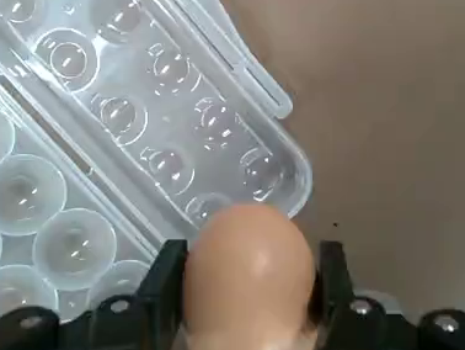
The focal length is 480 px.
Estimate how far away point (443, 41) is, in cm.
33.6
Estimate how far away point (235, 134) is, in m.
0.330
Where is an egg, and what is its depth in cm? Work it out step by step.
Location: (249, 312)
Endpoints: (183, 300), (309, 300)
Size in the image = 309 − 183 = 126 px
Real size ≈ 3.6 cm
Depth = focal length × real size ÷ size in the image = 480 × 3.6 ÷ 126 = 13.7 cm
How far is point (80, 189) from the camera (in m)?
0.315
